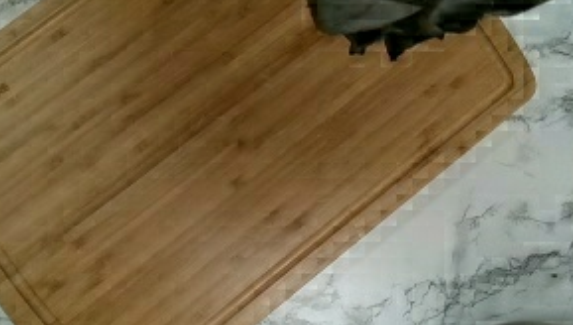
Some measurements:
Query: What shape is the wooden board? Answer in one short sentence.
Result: It is a rectangle with rounded corners.
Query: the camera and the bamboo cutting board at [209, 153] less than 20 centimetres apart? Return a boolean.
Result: False
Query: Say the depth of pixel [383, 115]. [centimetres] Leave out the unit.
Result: 45.7
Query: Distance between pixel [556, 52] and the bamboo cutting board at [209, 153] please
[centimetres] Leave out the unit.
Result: 28.3
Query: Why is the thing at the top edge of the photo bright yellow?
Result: It isn't yellow; it's black or dark grey.
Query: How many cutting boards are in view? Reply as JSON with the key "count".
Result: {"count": 1}
